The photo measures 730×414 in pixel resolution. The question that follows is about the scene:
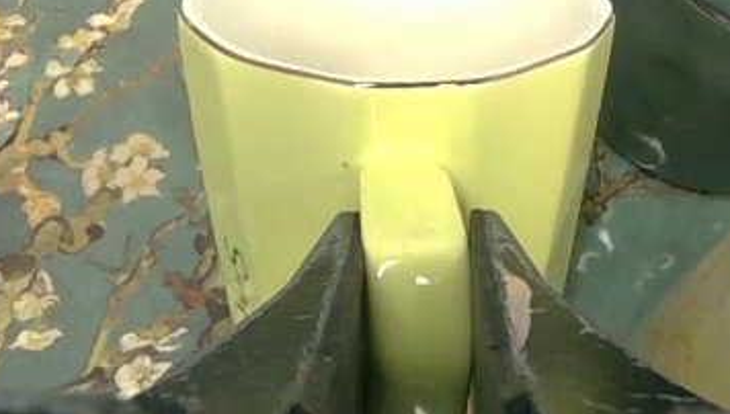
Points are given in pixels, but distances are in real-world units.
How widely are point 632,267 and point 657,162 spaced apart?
0.032 meters

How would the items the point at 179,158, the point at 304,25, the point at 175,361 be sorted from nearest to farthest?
the point at 304,25
the point at 175,361
the point at 179,158

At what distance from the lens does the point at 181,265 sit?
26.8 centimetres

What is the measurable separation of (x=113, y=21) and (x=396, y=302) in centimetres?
21.3

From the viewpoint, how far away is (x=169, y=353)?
0.257m

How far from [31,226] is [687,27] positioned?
0.645 feet

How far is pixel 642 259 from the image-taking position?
260 millimetres

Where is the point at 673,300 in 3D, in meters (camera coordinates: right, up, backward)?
(0.062, -0.019, -0.175)

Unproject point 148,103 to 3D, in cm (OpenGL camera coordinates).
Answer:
(-6.9, 3.4, -29.0)

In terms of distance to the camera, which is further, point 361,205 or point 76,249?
point 76,249

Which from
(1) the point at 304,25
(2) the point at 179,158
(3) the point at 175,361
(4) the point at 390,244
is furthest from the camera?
(2) the point at 179,158

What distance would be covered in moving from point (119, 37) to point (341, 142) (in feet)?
0.580

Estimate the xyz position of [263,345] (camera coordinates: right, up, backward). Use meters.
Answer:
(-0.010, -0.014, -0.095)

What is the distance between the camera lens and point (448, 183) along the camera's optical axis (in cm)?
14.3

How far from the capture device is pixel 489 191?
0.514 feet

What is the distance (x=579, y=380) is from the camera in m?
0.083

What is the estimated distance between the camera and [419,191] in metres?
0.139

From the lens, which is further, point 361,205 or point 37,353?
point 37,353

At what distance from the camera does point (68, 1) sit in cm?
30.8

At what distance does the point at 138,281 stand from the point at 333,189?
13.0 centimetres

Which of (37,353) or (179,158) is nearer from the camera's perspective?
(37,353)

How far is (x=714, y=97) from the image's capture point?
21.4cm

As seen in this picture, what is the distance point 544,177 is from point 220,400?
3.76 inches
